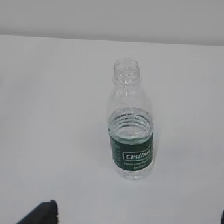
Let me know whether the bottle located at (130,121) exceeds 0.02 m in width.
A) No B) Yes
B)
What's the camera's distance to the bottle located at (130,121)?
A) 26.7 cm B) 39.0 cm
B)
